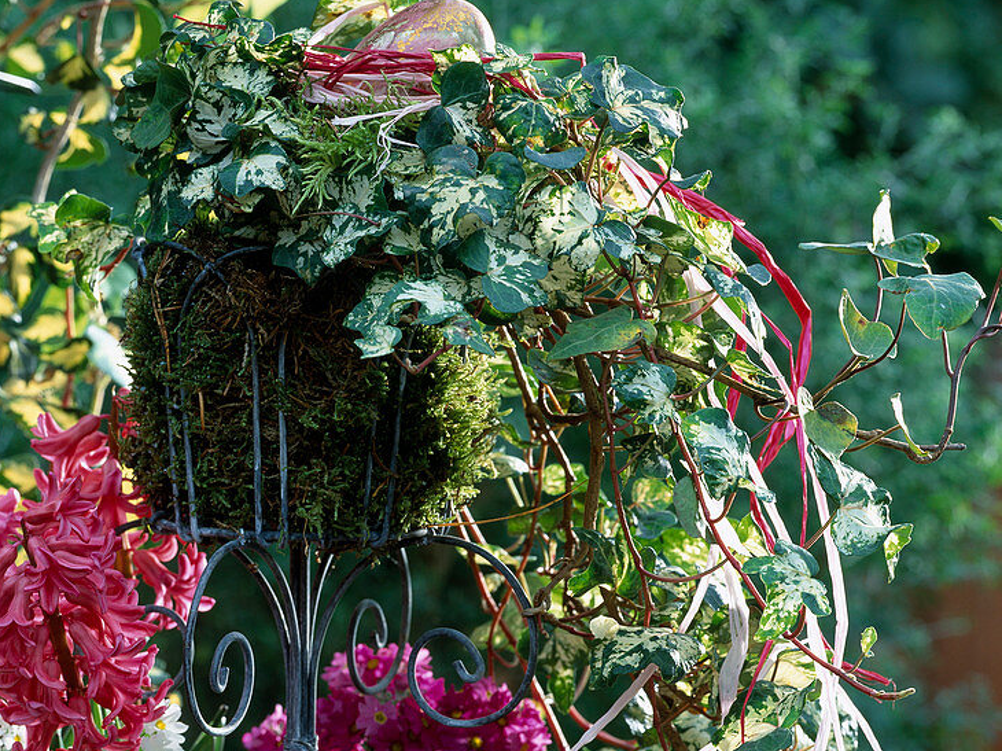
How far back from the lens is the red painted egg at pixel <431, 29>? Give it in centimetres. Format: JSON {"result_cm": 87.2}
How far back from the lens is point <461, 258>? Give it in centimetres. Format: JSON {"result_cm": 81.1}
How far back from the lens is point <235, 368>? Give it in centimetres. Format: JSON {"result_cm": 87.3}
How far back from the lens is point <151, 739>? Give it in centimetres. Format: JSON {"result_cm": 95.5}
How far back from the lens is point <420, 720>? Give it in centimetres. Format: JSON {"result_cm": 104.5}
